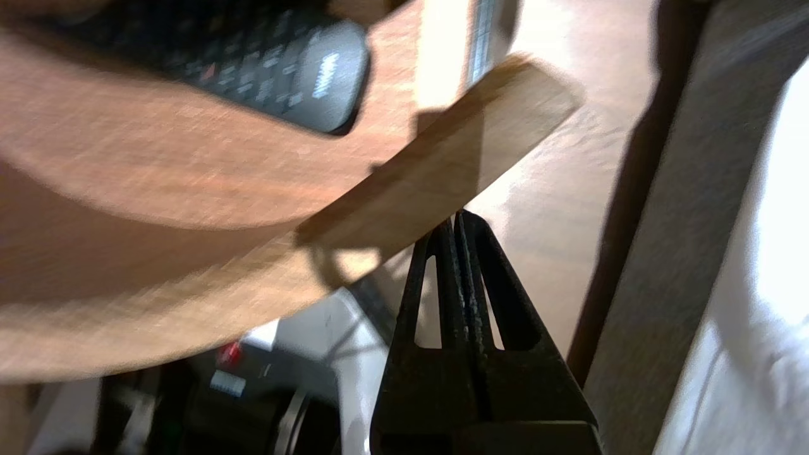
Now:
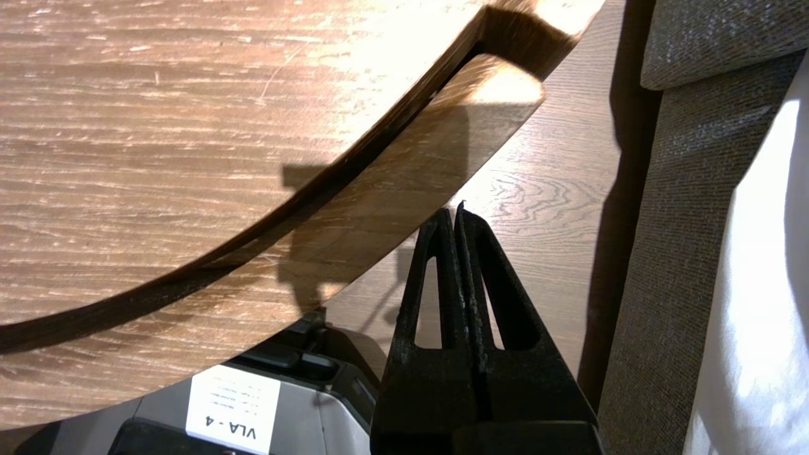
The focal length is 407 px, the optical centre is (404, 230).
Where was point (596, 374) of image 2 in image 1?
[603, 305]
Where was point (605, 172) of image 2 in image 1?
[637, 98]
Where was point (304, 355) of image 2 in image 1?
hidden
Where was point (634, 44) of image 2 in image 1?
out of view
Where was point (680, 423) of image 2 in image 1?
[687, 333]
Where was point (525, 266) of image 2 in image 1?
[540, 195]
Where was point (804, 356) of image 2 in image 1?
out of view
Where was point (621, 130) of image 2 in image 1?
[661, 49]
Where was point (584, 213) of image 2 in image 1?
[609, 141]
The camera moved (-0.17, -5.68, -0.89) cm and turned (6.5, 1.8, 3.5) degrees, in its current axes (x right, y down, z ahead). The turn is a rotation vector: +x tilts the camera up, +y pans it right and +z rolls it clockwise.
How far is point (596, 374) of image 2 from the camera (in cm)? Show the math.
Match in image 1: (603, 305)
Lens distortion: small
With the camera's turn undone = (603, 305) rotated by (-6.5, -1.8, -3.5) degrees = (598, 340)
Disparity in y = 340 − 374 = -34 px
Pixels from centre = 340 − 230 = 110 px
Depth = (focal length × move down − pixels from centre × move ahead) / disparity = (407 × (-5.68) − 110 × (-0.89)) / (-34) = (-2311.76 − (-97.9)) / (-34) = -2213.86 / (-34) = 65.1 cm
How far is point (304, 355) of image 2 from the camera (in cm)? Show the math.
Match in image 1: hidden, so can't triangulate
Depth ≈ 50.6 cm
